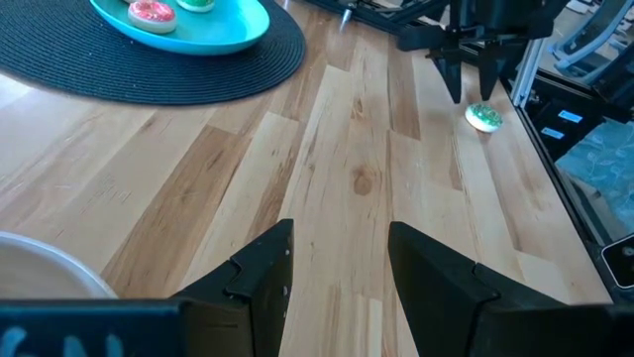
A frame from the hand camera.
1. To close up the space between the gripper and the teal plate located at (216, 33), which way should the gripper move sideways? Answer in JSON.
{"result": "left"}
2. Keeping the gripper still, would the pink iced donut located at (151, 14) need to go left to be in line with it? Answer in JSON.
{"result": false}
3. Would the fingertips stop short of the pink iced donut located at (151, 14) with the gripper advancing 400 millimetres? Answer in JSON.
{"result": false}
